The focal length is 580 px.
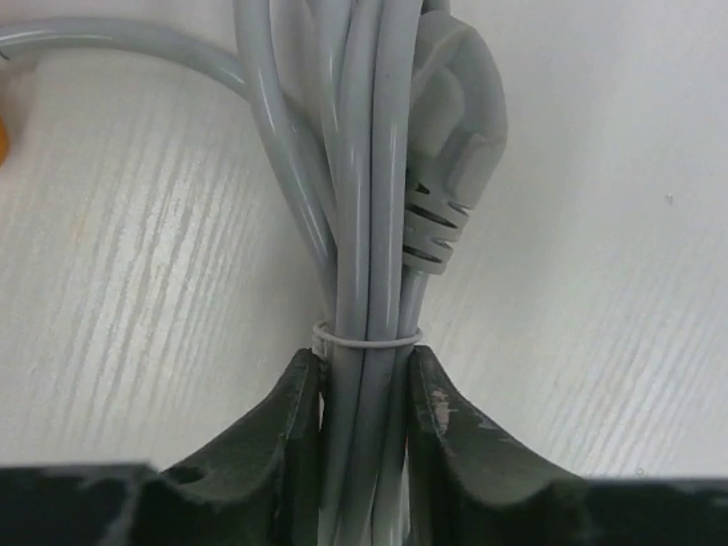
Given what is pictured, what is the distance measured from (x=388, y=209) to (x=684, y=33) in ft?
0.367

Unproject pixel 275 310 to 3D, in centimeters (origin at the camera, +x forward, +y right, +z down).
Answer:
(15.9, -2.4, 1.0)

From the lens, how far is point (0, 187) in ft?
0.479

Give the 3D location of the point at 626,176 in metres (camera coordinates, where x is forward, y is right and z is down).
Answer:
(0.167, 0.077, -0.028)

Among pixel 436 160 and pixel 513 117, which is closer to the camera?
pixel 436 160

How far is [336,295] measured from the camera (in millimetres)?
132

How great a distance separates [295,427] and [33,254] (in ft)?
0.319

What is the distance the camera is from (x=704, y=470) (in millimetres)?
184

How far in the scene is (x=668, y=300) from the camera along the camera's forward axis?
174mm

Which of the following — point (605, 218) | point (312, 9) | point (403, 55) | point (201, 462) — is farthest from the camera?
point (605, 218)

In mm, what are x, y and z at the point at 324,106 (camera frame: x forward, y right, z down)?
(119, -8, -34)

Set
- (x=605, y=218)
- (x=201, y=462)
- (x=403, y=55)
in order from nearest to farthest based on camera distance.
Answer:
1. (x=201, y=462)
2. (x=403, y=55)
3. (x=605, y=218)

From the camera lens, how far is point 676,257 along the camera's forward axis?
6.79 inches

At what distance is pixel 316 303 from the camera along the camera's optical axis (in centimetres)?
16.0

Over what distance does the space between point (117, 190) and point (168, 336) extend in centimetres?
4.0

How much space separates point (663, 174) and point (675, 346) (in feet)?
0.175

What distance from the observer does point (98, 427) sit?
0.514ft

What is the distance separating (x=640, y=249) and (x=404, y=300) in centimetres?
8.4

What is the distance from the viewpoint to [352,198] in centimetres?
11.9

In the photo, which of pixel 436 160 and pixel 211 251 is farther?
pixel 211 251

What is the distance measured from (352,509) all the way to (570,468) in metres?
0.085

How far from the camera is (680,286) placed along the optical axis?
174 millimetres
